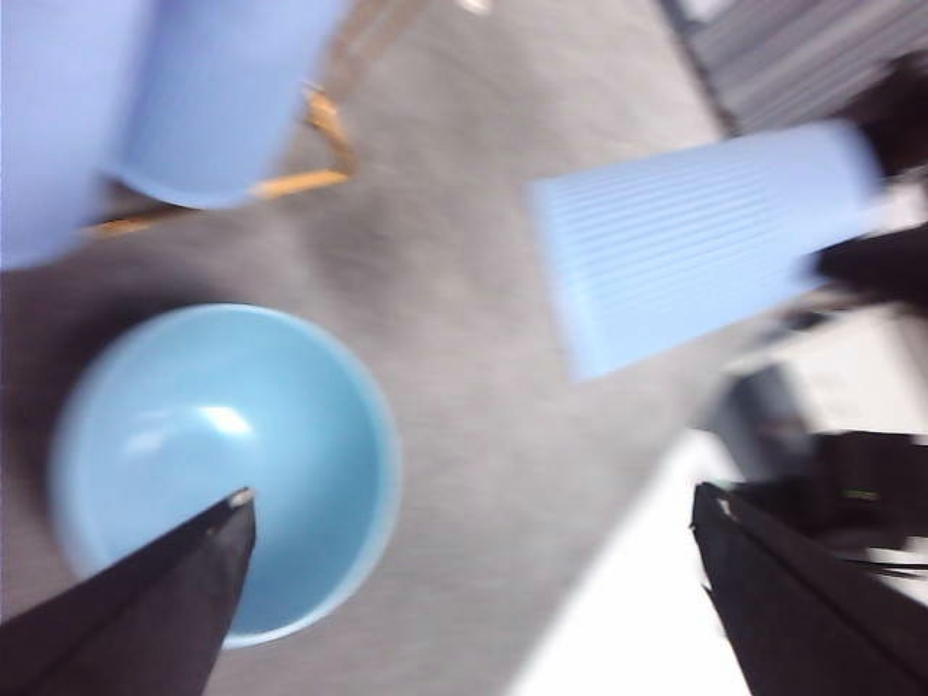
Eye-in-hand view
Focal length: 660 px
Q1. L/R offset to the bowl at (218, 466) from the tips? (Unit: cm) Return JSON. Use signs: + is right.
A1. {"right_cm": -10.7}

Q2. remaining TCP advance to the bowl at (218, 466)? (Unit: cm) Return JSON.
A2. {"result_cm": 13.4}

